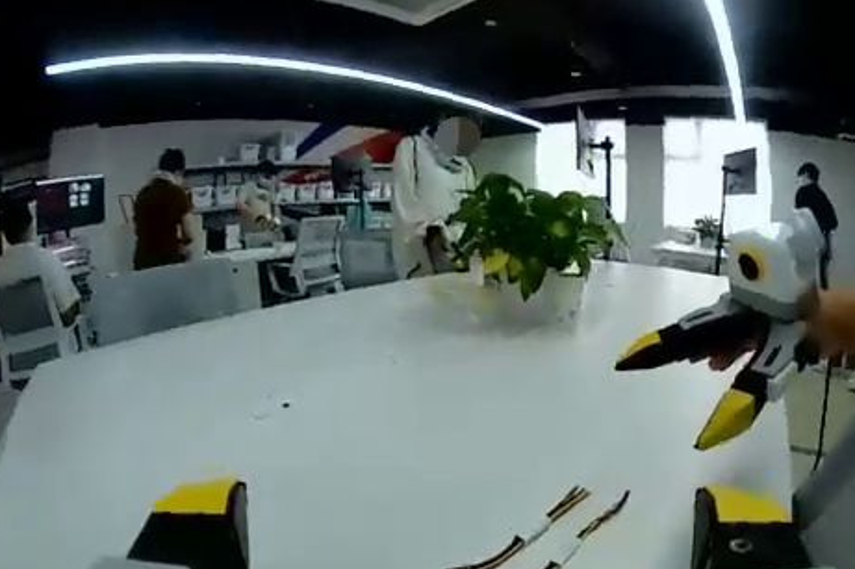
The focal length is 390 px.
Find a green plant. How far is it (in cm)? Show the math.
Location: (525, 232)
Endpoints: (521, 294), (545, 193)
Apparent span = √((545 − 521)² + (294 − 193)²) = 104 px
True span ≈ 22.4 cm
Depth = focal length × true span ÷ apparent span = 390 × 22.4 ÷ 104 = 84.0 cm
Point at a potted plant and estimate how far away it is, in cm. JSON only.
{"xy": [707, 227], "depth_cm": 349.7}
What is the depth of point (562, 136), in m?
5.661
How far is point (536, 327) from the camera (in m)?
0.851
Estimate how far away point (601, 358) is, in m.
0.665
